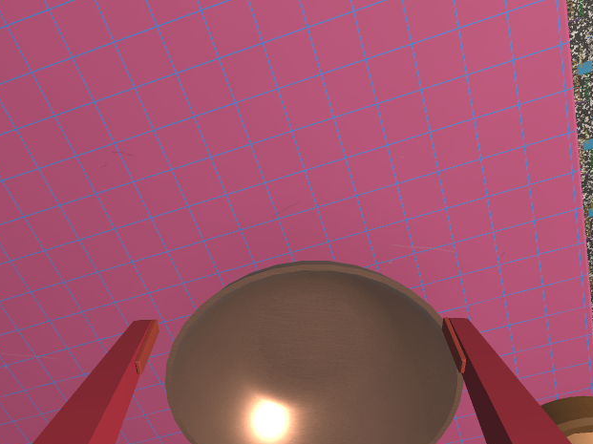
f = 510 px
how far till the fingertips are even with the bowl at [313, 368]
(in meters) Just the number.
0.11
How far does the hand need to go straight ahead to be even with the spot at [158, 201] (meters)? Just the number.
0.12
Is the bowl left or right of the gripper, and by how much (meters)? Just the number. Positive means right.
+0.01
